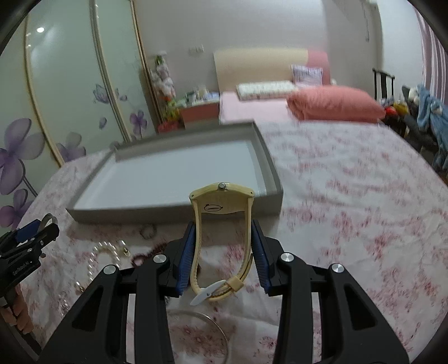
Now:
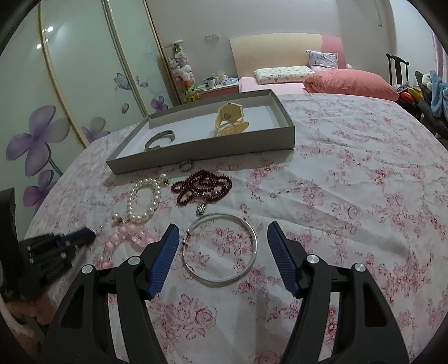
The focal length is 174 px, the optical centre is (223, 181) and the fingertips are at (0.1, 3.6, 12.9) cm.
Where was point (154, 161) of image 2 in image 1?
[115, 220]
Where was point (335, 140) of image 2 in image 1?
[330, 198]
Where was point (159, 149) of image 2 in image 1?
[117, 209]
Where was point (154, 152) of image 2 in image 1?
[112, 211]
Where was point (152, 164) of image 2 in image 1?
[112, 220]
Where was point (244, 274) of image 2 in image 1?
out of view
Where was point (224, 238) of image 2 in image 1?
[192, 338]
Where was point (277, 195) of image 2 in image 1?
[255, 288]
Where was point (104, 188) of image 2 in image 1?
[66, 238]
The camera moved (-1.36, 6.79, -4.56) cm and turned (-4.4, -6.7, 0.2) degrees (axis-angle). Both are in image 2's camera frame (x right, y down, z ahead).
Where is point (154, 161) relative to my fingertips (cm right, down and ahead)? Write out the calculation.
Match in image 1: (115, 220)
Lens distortion: too large to triangulate
Depth by eye ≈ 26.0 cm
Right of the camera ≈ -11.0 cm
Down from the camera ≈ -3.2 cm
From the fingertips = (right, down, depth) - fingertips = (-11.0, -3.2, 26.0) - (0.1, 3.6, 12.9) = (-11.1, -6.8, 13.1) cm
Would closing now pinch that exact spot? no
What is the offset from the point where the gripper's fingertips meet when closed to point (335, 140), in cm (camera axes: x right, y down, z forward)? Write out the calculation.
Match in image 1: (330, 198)
Lens distortion: too large to triangulate
Depth by eye ≈ 21.5 cm
Right of the camera ≈ 16.6 cm
Down from the camera ≈ -6.1 cm
From the fingertips = (right, down, depth) - fingertips = (16.6, -6.1, 21.5) - (0.1, 3.6, 12.9) = (16.5, -9.7, 8.6) cm
Would closing now pinch that exact spot? no
